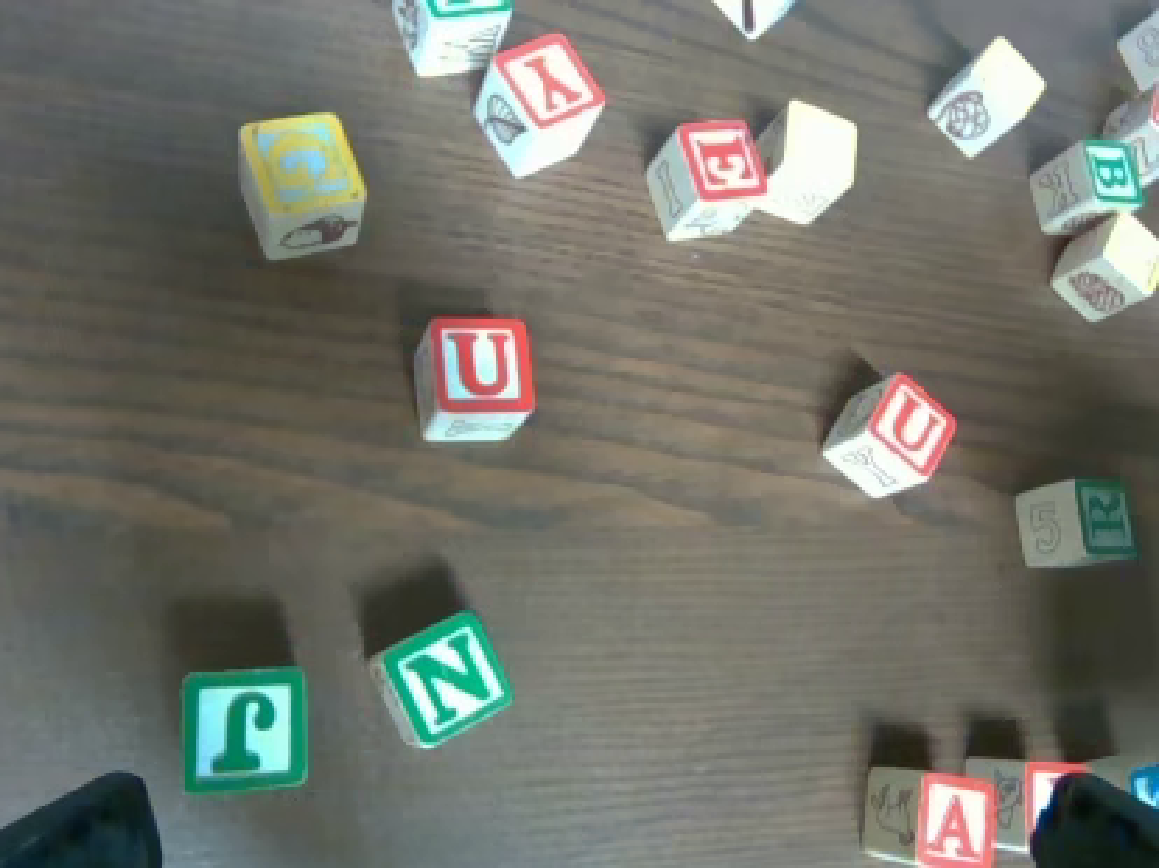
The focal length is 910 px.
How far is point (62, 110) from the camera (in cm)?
28.1
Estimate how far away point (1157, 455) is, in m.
0.409
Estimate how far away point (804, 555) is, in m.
0.335
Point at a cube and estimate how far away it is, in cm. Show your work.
Position in the image: (541, 99)
Edge pixels: (485, 135), (590, 70)
Span in pixels = √((590 - 485)² + (135 - 70)²) = 123 px
True span ≈ 4.2 cm
Distance = focal length · true span / span in pixels = 910 · 4.2 / 123 = 31.1 cm
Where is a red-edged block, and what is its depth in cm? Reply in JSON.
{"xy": [958, 802], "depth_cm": 30.0}
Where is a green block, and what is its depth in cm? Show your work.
Position in the image: (443, 676)
Edge pixels: (391, 707), (497, 656)
Span in pixels = √((497 - 391)² + (707 - 656)²) = 118 px
True span ≈ 3.2 cm
Distance = focal length · true span / span in pixels = 910 · 3.2 / 118 = 24.7 cm
